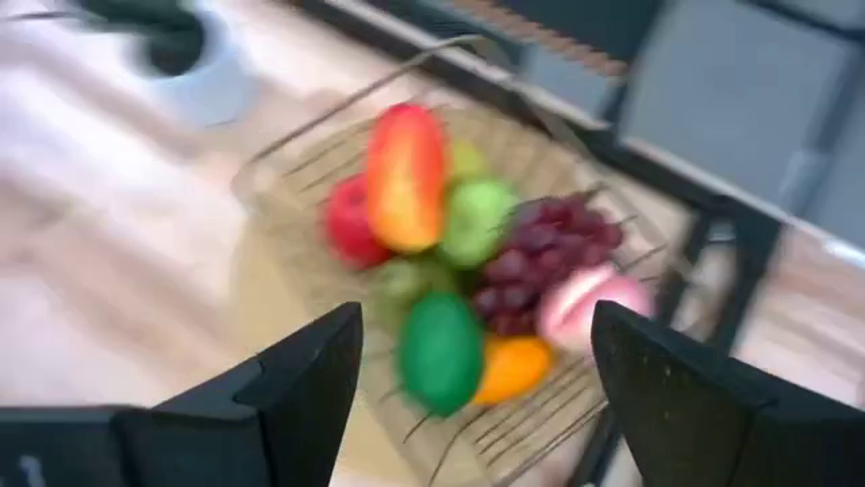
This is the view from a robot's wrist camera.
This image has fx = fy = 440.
1. Approach-axis distance from fingertips to the red-orange mango located at x=404, y=154, please. Give it in mm. Answer in JSON.
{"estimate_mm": 228}
2. Robot, is the red apple located at x=349, y=225 under 600 mm from your finger tips? Answer in JSON.
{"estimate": true}
3. What is the distance between the camera and the basket located at x=277, y=160? Give it in mm. Answer in JSON.
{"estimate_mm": 458}
4. Q: lateral offset of the red-orange mango located at x=404, y=154 from the end effector's fingertips. Give it in mm. Answer in JSON. Count right as positive.
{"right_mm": -36}
5. Please report the left/right offset of the basket located at x=277, y=160 from the gripper. Give it in mm. Answer in JSON. Use signs: + is right.
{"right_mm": -179}
